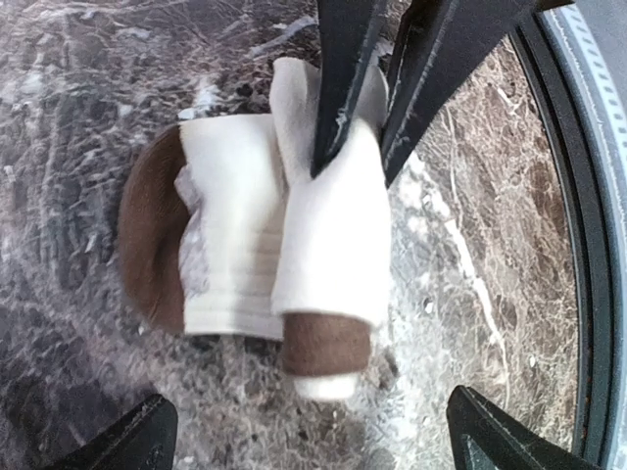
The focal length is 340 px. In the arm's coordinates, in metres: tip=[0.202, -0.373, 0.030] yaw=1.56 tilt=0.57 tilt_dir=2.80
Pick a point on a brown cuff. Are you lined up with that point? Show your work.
Brown cuff: at (323, 345)
Going straight down, the gripper lands at: (303, 396)
Error right in the image ≈ -0.002 m
Error up in the image ≈ 0.027 m
Image right, in the arm's axes = (cos(yaw), sin(yaw)) = (cos(1.56), sin(1.56)) = (0.011, 1.000)
Image up, in the arm's axes = (-sin(yaw), cos(yaw)) = (-1.000, 0.011)
Move = error right · image right + error up · image up = -0.002 · (0.011, 1.000) + 0.027 · (-1.000, 0.011) = (-0.027, -0.002) m
New position = tip + move = (0.202, -0.373) + (-0.027, -0.002) = (0.175, -0.375) m
Length of the move = √((-0.027)² + (-0.002)²) = 0.027 m
Lined up (within 0.02 m)? 0.027 ≥ 0.02, so no
